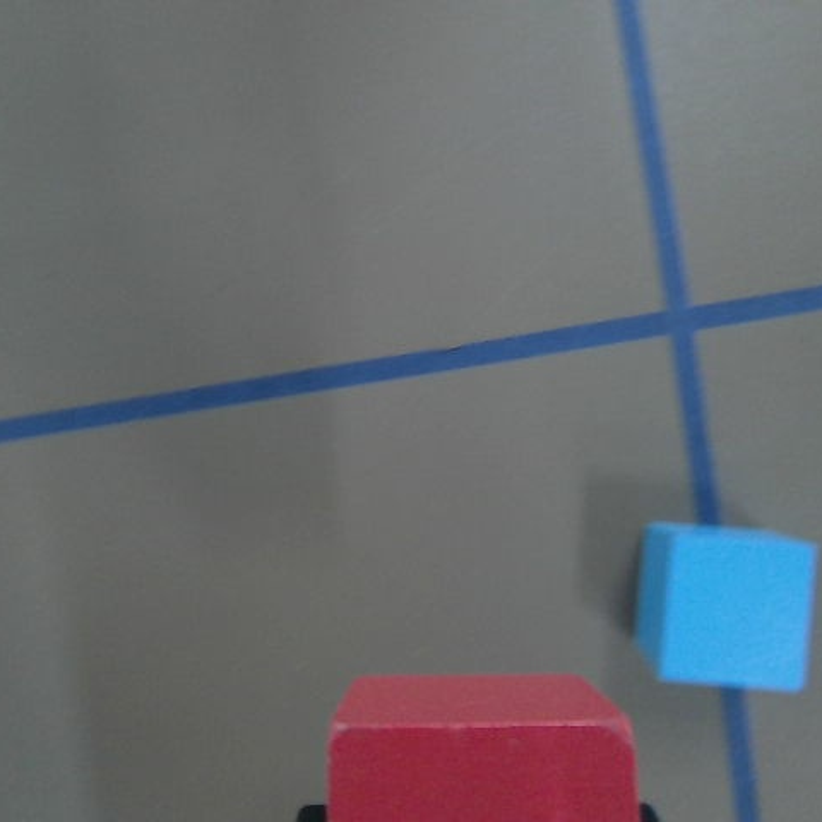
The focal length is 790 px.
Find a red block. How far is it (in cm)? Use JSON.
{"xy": [425, 749], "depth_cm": 13.8}
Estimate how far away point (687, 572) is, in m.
0.268
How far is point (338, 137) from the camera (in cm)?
32.6
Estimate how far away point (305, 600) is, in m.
0.316
